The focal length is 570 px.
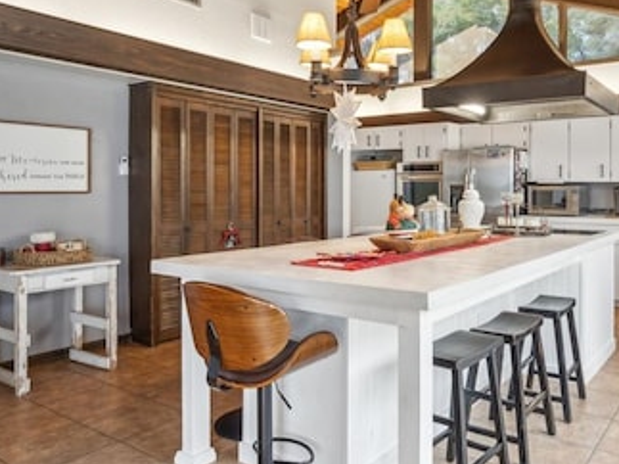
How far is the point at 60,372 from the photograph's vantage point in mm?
4418

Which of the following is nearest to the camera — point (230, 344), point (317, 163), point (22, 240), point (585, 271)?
point (230, 344)

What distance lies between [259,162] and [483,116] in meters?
2.39

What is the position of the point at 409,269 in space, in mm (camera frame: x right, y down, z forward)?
(418, 150, 2309)

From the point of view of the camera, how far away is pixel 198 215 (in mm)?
5312

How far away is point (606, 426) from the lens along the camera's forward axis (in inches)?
113

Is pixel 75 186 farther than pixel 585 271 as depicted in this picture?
Yes

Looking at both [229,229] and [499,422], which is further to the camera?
[229,229]

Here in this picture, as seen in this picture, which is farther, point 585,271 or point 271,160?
point 271,160

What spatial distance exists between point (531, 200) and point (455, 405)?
193 inches

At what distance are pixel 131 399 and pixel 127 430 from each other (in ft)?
1.58

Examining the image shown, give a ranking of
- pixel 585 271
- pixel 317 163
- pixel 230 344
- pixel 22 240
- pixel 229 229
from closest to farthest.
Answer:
pixel 230 344 → pixel 585 271 → pixel 22 240 → pixel 229 229 → pixel 317 163

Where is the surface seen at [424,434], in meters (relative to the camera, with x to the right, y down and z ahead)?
(0.40, 0.68, 1.92)

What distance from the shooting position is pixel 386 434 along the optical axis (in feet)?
8.43

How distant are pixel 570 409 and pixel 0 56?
14.2 feet

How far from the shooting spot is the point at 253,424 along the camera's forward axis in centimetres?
276

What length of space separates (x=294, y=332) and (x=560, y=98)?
84.3 inches

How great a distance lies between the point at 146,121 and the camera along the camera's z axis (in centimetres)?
494

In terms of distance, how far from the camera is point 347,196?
698cm

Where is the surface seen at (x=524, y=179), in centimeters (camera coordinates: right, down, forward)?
(253, -62, 636)

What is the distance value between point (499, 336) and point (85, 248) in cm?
321

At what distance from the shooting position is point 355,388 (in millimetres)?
2366

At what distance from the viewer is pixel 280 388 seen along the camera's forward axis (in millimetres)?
2617
